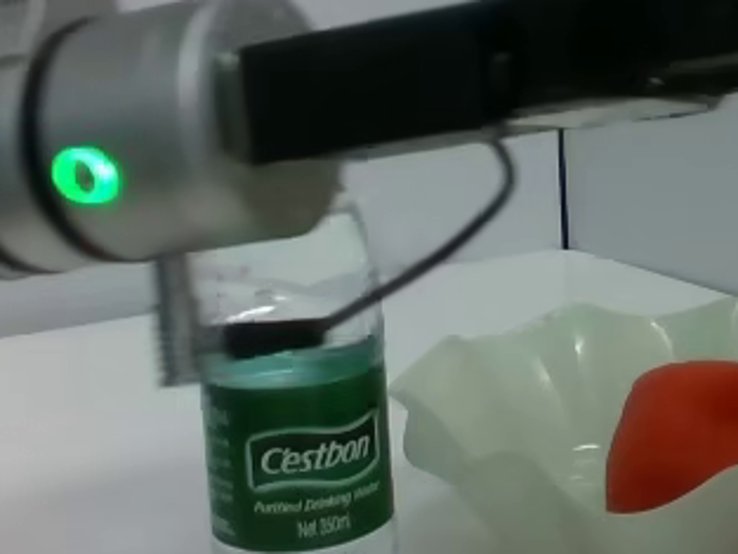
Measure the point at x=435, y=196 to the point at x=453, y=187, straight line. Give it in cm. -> 1.5 centimeters
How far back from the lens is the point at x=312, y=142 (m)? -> 0.283 meters
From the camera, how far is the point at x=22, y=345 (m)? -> 0.851 meters
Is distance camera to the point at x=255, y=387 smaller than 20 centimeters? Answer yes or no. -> No
